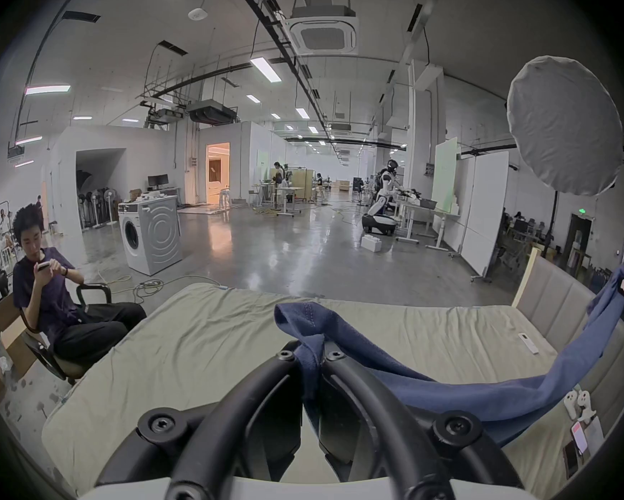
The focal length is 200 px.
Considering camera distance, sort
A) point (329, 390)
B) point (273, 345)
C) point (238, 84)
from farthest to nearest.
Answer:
point (238, 84)
point (273, 345)
point (329, 390)

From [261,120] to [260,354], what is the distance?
828.7 cm

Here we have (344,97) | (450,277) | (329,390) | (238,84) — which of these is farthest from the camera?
(344,97)

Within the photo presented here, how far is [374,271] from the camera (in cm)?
243.9

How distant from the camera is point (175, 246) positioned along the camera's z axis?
7.135ft

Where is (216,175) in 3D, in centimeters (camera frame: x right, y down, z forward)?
(-350.7, -273.9, 669.1)

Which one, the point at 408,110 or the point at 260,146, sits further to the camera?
the point at 260,146

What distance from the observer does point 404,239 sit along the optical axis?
3707 millimetres

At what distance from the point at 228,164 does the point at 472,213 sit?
7.332 metres

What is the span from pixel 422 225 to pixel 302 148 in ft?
16.011

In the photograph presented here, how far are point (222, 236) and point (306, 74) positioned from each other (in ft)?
19.755

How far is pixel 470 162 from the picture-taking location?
2.624 meters

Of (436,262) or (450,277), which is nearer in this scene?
(450,277)

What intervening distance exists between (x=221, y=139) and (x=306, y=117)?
3.211 m

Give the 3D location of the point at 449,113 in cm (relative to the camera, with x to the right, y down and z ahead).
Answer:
(435.9, -435.1, 458.5)

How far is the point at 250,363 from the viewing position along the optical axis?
1.897ft

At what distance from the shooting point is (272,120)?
6824 millimetres

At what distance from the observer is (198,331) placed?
0.674m

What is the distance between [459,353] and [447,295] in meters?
1.579

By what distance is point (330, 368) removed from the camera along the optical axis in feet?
0.257

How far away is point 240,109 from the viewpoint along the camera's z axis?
598.6cm

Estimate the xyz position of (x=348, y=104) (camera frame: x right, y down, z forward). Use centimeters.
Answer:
(137.2, -549.1, 636.4)

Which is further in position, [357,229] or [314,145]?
[314,145]
